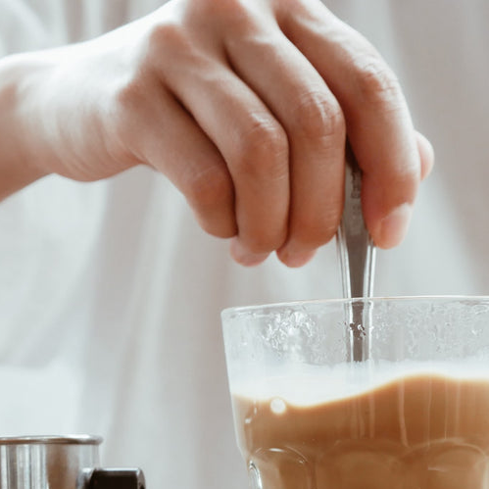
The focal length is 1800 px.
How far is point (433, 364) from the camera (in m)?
0.472
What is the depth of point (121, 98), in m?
0.521
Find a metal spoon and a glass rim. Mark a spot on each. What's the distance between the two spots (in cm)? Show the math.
Metal spoon: at (357, 261), depth ≈ 51.3 cm
Glass rim: at (386, 298), depth ≈ 46.1 cm
Offset across the image ≈ 1.3 cm
Depth offset = 51.3 − 46.1 = 5.2 cm
Distance = √(offset across the image² + depth offset²) = √(1.3² + 5.2²) = 5.4 cm
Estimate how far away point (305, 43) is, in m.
0.507
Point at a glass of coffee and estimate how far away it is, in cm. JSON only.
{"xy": [394, 487], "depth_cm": 47.9}
